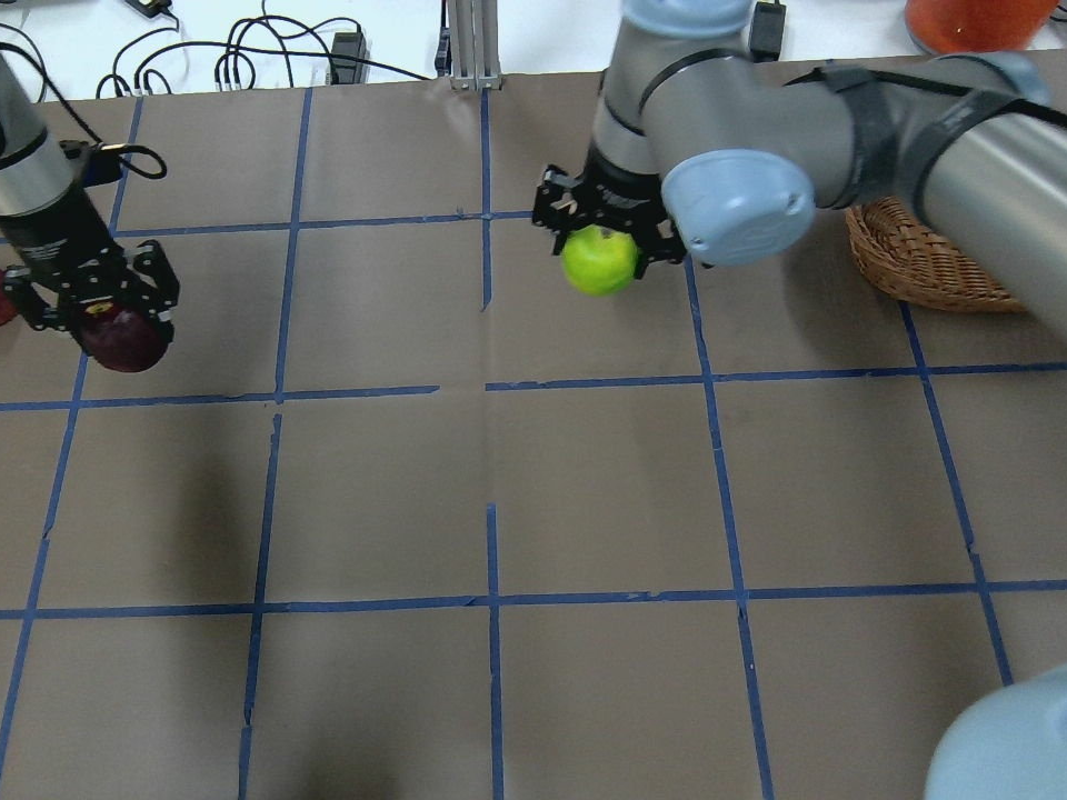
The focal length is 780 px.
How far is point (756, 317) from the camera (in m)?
0.90
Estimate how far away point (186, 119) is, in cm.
108.5
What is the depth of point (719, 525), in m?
0.81
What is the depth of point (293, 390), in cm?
89.6
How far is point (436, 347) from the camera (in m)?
0.91
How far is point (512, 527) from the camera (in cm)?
81.2
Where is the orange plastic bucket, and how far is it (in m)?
(964, 27), 1.094 m
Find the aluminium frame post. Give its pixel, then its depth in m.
(474, 25), 0.974 m
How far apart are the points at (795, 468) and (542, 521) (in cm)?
27.6
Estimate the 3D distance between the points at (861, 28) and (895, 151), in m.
0.93
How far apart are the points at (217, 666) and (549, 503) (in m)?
0.37
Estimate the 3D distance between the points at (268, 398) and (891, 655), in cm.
70.0
